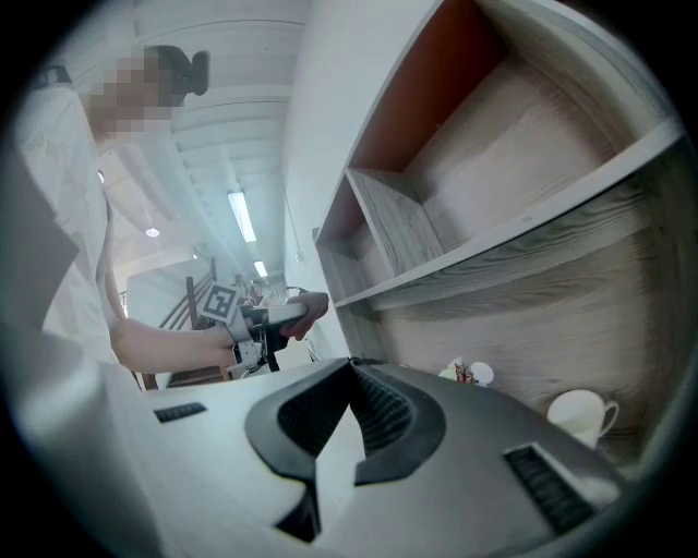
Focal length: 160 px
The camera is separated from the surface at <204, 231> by 220.1 cm.
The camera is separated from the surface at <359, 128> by 39.0 cm.
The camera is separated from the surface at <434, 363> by 34.4 cm.
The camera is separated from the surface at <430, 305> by 32.9 cm.
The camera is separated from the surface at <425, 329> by 35.3 cm.
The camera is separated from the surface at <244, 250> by 323.6 cm.
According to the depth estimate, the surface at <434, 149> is 22.9 cm from the camera.
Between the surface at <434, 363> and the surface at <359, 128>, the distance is 67.8 cm.
